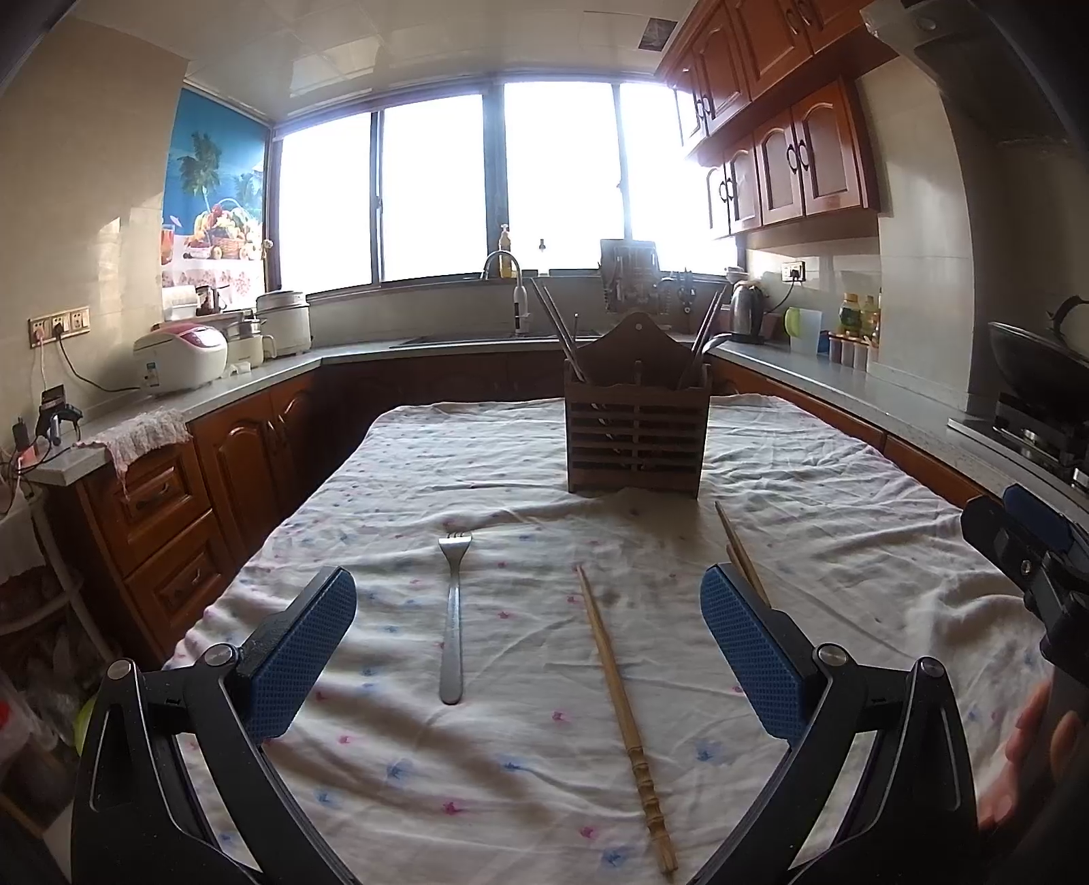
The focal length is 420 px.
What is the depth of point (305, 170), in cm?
181.4
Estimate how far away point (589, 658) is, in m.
0.226
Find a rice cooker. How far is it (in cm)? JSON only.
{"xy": [183, 355], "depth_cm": 93.7}
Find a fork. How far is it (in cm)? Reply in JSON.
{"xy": [455, 542], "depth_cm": 33.7}
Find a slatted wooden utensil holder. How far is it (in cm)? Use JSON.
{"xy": [637, 431], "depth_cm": 40.7}
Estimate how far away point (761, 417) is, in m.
0.659
